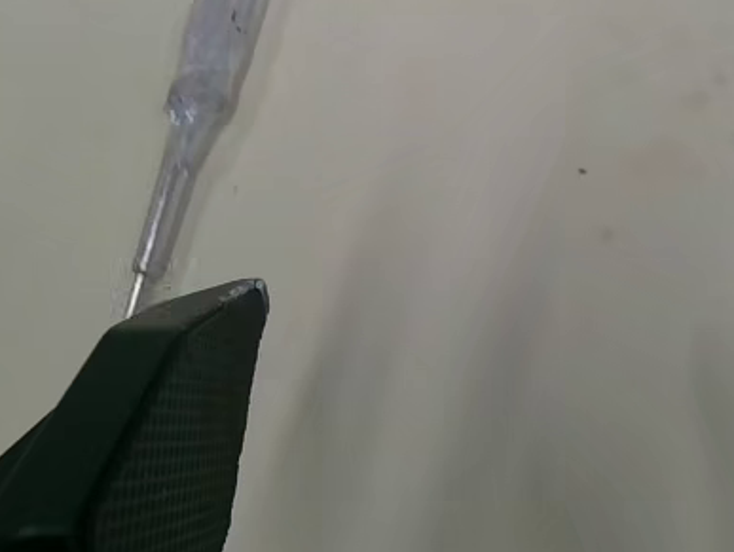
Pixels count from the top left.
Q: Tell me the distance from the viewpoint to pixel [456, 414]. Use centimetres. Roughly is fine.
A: 15
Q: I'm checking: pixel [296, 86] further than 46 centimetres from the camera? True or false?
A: false
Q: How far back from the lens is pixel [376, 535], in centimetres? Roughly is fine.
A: 15
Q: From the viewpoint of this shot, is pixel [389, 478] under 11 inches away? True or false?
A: true
